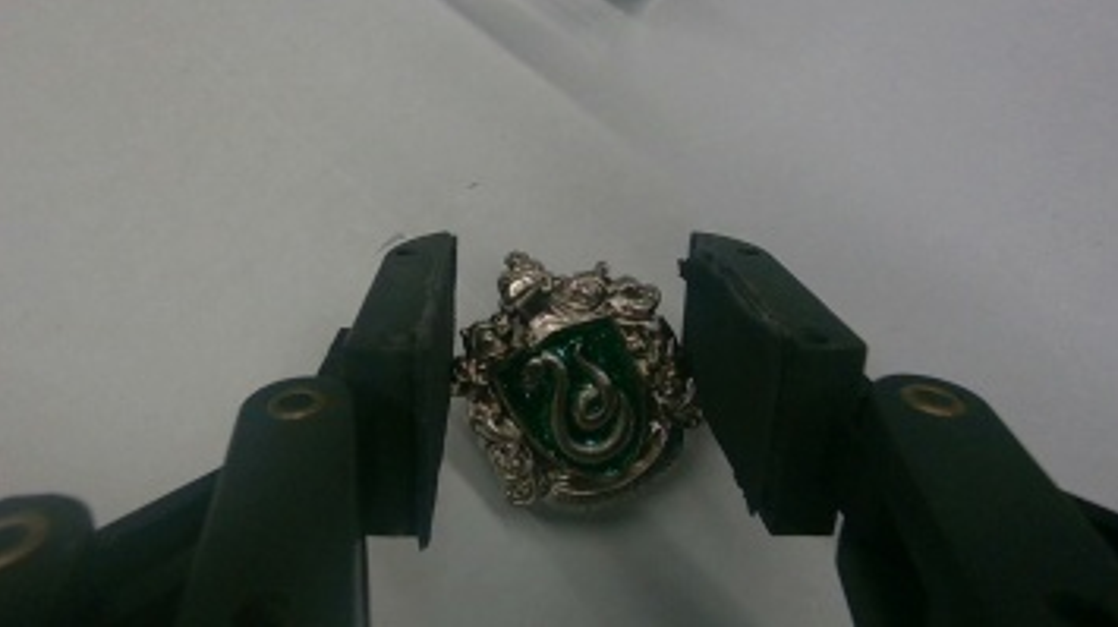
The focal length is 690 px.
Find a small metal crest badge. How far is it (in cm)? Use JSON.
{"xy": [571, 382], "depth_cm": 9.0}
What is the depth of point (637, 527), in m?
0.11
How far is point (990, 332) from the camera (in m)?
0.12
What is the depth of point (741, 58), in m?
0.14
